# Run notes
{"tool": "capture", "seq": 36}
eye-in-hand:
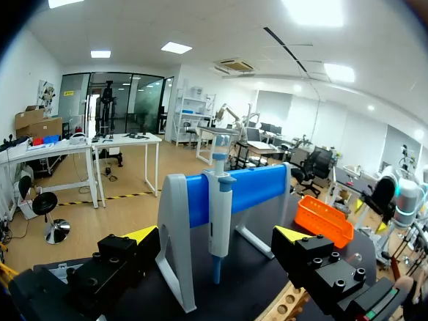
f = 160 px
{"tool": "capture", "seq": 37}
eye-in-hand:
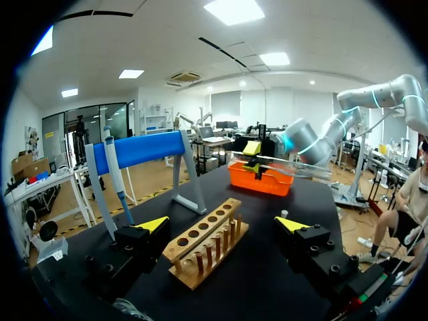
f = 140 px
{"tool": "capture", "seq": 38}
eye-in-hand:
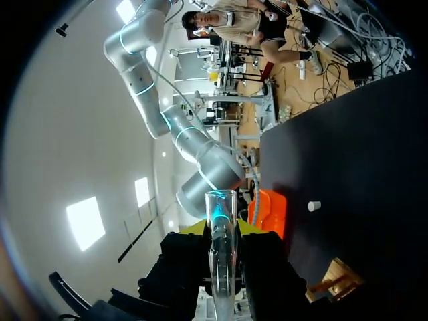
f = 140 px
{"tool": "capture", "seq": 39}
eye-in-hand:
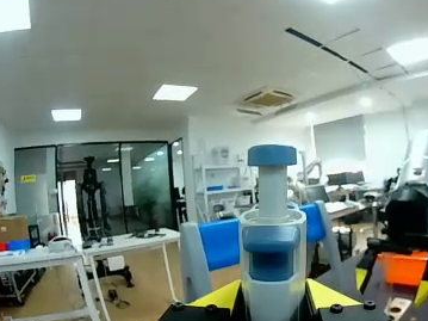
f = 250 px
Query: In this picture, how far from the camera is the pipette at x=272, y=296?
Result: ~0.08 m.
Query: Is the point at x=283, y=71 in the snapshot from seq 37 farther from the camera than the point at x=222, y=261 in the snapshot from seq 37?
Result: Yes.
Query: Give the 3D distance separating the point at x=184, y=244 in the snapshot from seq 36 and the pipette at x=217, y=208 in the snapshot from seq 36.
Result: ~0.07 m.
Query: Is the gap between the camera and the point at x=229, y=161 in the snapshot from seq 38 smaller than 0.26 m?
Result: No.
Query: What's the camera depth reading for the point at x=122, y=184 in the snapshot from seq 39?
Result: ~5.73 m.
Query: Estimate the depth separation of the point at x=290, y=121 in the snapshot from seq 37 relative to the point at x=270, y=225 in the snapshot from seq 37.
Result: ~4.06 m.
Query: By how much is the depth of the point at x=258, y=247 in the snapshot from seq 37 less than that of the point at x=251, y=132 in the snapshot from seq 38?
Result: 2.98 m.
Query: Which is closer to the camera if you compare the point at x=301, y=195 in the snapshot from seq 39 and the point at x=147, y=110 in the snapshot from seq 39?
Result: The point at x=301, y=195 in the snapshot from seq 39.
